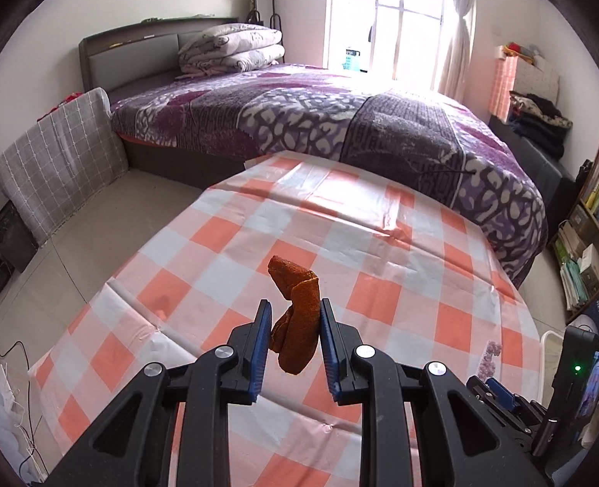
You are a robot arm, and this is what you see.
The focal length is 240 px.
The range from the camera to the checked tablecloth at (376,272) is 10.9 in.
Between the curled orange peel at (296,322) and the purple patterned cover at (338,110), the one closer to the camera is the curled orange peel.
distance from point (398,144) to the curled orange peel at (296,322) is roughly 17.6 in
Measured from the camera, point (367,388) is 2.4 in away.
